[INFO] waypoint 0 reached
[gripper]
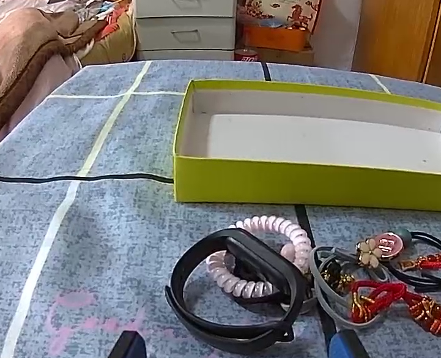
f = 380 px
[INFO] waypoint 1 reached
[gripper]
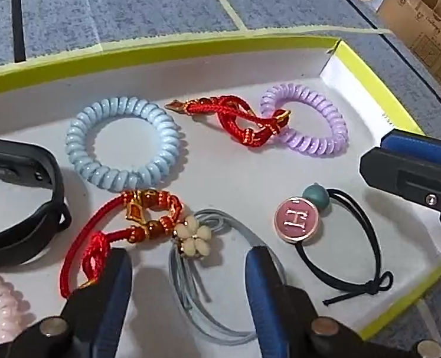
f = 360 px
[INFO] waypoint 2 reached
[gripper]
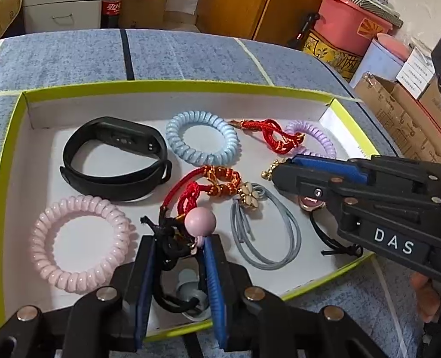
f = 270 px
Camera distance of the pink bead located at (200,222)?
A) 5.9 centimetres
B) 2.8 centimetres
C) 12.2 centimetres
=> C)
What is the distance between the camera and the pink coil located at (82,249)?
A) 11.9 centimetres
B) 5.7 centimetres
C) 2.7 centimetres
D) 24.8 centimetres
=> A)
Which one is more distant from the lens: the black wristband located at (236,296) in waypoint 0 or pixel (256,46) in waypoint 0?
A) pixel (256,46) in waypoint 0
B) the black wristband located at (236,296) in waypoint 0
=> A)
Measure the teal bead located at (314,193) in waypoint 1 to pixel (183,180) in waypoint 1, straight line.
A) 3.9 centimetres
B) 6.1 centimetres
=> B)
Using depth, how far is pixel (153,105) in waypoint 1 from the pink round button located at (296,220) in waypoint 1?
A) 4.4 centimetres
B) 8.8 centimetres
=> B)
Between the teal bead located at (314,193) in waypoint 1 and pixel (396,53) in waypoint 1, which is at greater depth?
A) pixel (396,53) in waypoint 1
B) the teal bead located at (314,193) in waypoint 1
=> A)
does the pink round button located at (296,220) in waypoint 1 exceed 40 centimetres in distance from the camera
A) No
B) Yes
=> A)
